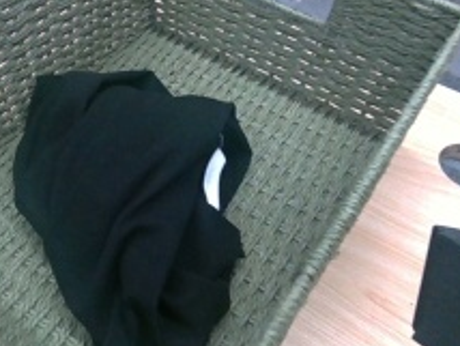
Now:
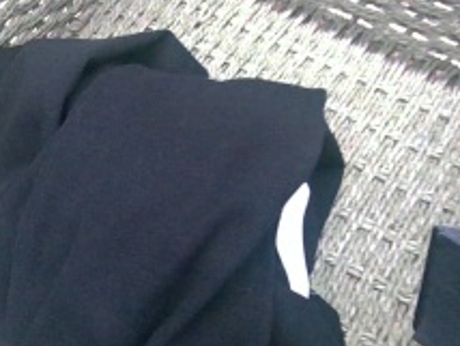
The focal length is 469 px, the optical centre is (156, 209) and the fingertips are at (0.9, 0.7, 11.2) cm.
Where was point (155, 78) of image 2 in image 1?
[139, 92]
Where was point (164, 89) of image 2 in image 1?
[143, 97]
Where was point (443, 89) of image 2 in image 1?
[322, 118]
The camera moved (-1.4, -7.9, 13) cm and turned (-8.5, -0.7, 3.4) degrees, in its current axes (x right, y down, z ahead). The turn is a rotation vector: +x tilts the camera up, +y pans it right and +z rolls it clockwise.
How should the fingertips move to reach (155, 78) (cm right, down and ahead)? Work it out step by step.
Match in image 1: (139, 92)
Lens distortion: small
Corrected for the turn = (139, 92) rotated by (8.5, 0.7, -3.4) degrees = (135, 16)
Shift in y = 16 - 78 = -62 px
Pixels from centre = 16 - 209 = -193 px
Depth = (focal length · move down - pixels from centre · move ahead) / shift = (469 · (-7.9) - (-193) · 13) / (-62) = (-3705.1 - (-2509)) / (-62) = -1196.1 / (-62) = 19.3 cm
Right of the camera = (x - centre x) · depth / focal length = (155 - 156) · 19.3 / 469 = 0.0 cm
Down from the camera = (y - centre y) · depth / focal length = (78 - 209) · 19.3 / 469 = -5.4 cm
From the fingertips = (right, down, depth) - fingertips = (0.0, -5.4, 19.3) - (0.9, 0.7, 11.2) = (-0.9, -6.1, 8.1) cm
Between the fingers? no
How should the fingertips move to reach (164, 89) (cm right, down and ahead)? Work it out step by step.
Match in image 1: (143, 97)
Lens distortion: small
Corrected for the turn = (143, 97) rotated by (8.5, 0.7, -3.4) degrees = (139, 21)
Shift in y = 21 - 89 = -68 px
Pixels from centre = 21 - 209 = -188 px
Depth = (focal length · move down - pixels from centre · move ahead) / shift = (469 · (-7.9) - (-188) · 13) / (-68) = (-3705.1 - (-2444)) / (-68) = -1261.1 / (-68) = 18.5 cm
Right of the camera = (x - centre x) · depth / focal length = (164 - 156) · 18.5 / 469 = 0.3 cm
Down from the camera = (y - centre y) · depth / focal length = (89 - 209) · 18.5 / 469 = -4.7 cm
From the fingertips = (right, down, depth) - fingertips = (0.3, -4.7, 18.5) - (0.9, 0.7, 11.2) = (-0.6, -5.4, 7.3) cm
Between the fingers? no
